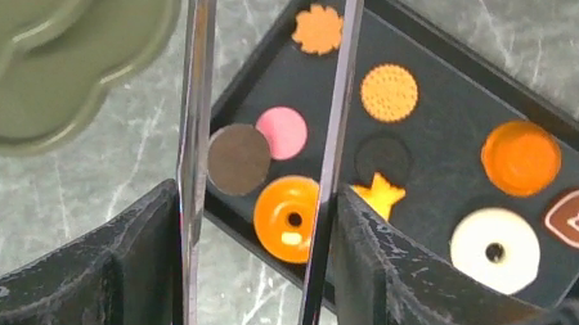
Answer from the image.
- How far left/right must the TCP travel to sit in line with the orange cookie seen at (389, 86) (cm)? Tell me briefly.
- Probably 9.6 cm right.
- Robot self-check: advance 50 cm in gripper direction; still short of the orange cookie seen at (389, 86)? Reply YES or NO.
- NO
